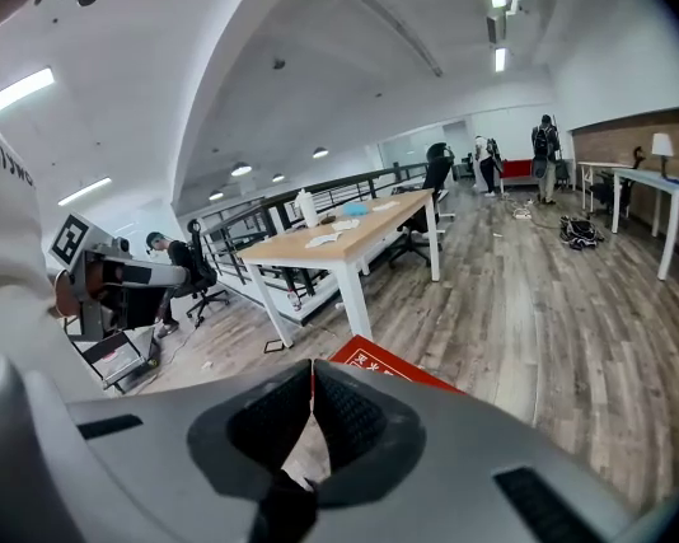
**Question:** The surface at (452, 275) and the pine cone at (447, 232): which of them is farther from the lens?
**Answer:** The camera can't see the pine cone from here.

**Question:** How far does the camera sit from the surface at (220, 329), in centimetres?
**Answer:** The surface at (220, 329) sits about 170 cm away.

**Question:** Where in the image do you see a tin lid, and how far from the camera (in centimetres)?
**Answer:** No tin lid in view, so I can't say.

